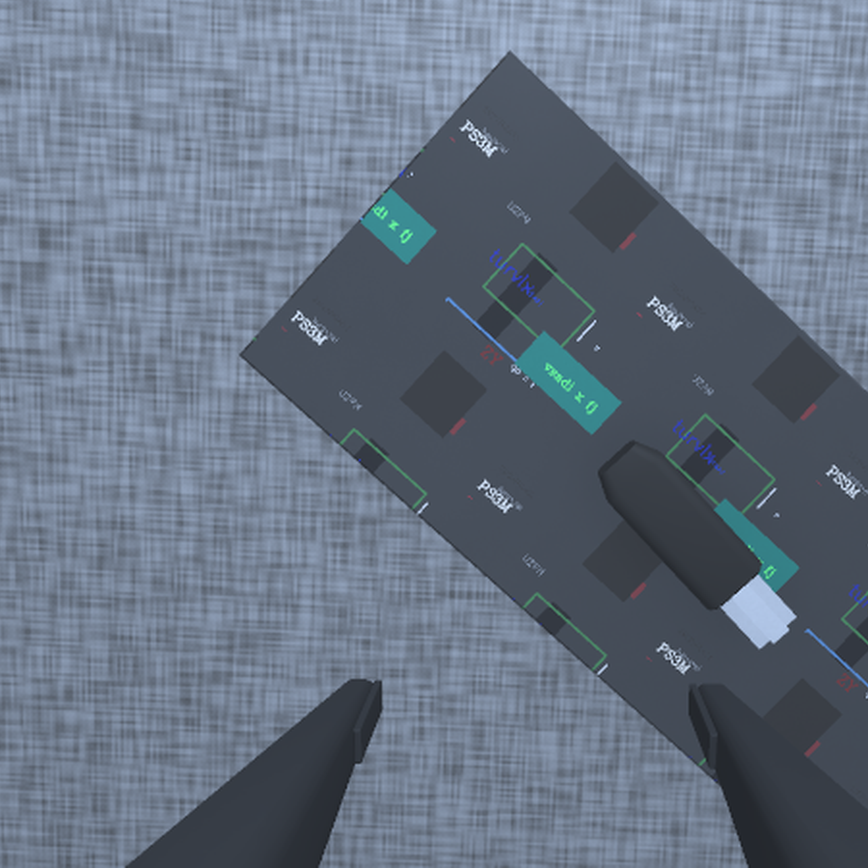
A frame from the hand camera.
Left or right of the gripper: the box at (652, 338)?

It's right for the box at (652, 338).

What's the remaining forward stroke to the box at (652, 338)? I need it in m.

The box at (652, 338) is 0.032m ahead.

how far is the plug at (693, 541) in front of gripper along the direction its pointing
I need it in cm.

Approx. 1.8cm.

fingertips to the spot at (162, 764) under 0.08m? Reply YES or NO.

NO

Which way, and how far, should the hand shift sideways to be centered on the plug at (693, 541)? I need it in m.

Something like 0.036m right.

